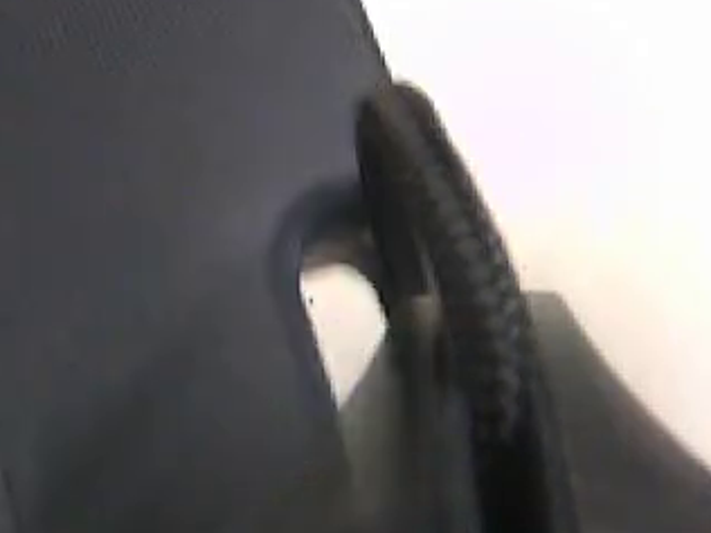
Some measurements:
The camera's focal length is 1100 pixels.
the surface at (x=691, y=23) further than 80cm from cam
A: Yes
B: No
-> B: No
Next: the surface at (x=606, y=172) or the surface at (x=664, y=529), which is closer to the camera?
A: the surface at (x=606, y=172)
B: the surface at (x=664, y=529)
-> B: the surface at (x=664, y=529)
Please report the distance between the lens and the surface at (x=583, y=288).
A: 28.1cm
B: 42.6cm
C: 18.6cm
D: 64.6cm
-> B: 42.6cm
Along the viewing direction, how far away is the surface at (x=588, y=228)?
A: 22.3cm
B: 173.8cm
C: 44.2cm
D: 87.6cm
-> C: 44.2cm
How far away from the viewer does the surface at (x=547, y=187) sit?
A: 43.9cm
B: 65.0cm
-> A: 43.9cm
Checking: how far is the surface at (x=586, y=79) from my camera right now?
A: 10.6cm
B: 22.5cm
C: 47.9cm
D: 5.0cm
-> C: 47.9cm
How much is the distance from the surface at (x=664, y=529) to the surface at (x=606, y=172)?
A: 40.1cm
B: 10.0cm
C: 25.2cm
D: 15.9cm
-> A: 40.1cm
